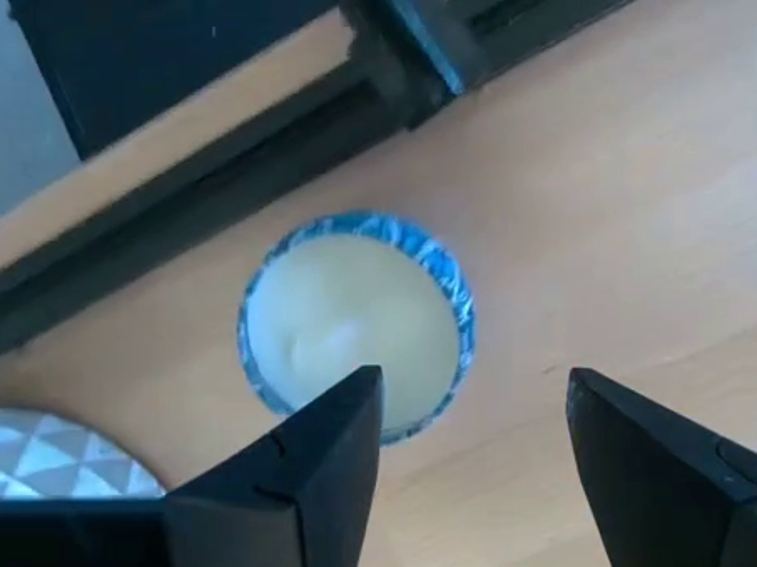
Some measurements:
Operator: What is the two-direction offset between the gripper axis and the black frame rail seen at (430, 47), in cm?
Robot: 1.1 centimeters left / 6.6 centimeters up
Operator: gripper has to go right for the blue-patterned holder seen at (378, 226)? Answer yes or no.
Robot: no
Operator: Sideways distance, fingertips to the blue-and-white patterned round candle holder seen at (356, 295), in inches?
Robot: 1.2 inches left
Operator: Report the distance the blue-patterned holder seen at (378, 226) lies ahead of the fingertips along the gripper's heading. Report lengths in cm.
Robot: 3.6 centimeters
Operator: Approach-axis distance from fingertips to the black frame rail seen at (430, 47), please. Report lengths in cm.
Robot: 4.0 centimeters
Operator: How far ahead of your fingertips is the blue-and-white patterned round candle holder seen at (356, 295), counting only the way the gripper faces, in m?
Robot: 0.035 meters
